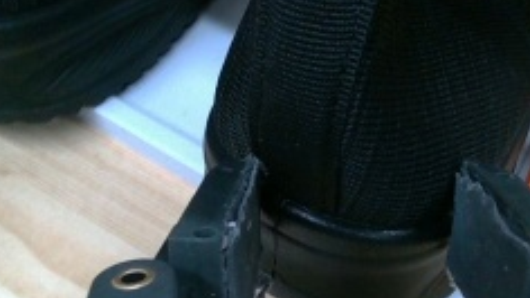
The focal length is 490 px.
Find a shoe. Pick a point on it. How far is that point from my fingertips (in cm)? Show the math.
Where the fingertips would meet: at (356, 218), depth: about 11.2 cm
Shoe: at (416, 12), depth: about 8.5 cm
Ahead = object depth - fingertip depth = 8.5 - 11.2 = -2.7 cm
Right of the fingertips: about 0.8 cm
Down from the fingertips: about -3.8 cm
Distance = sqrt(ahead^2 + right^2 + down^2) = sqrt((-2.7)^2 + 0.8^2 + (-3.8)^2) = 4.7 cm
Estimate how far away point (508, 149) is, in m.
0.11
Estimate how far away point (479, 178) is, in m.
0.09
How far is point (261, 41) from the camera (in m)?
0.09
